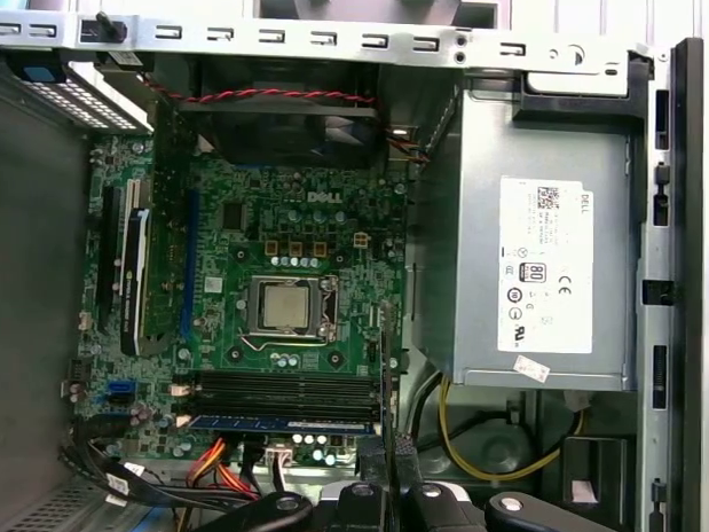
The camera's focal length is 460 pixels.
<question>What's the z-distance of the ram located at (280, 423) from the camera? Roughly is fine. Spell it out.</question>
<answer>Thirty-two centimetres</answer>
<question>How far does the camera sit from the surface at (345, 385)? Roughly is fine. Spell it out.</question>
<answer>Thirty-four centimetres</answer>
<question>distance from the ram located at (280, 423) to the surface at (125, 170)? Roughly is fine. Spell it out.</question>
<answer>Twenty-two centimetres</answer>
